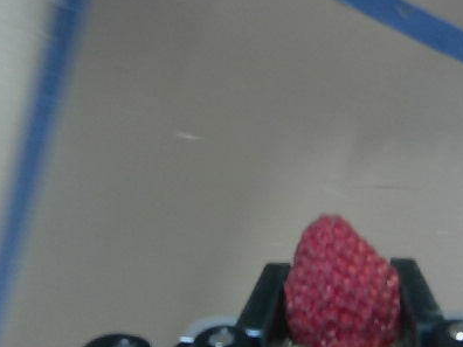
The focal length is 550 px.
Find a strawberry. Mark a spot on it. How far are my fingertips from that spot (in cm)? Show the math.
Where the fingertips would meet: at (337, 293), depth ≈ 15.9 cm
Strawberry: at (341, 290), depth ≈ 12.6 cm
Ahead = object depth - fingertip depth = 12.6 - 15.9 = -3.3 cm
Right of the fingertips ≈ -0.1 cm
Down from the fingertips ≈ -0.9 cm
Distance = sqrt(ahead^2 + right^2 + down^2) = sqrt((-3.3)^2 + (-0.1)^2 + (-0.9)^2) = 3.4 cm
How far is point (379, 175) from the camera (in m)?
0.20
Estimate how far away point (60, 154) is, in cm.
18.9
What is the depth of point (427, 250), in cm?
22.0
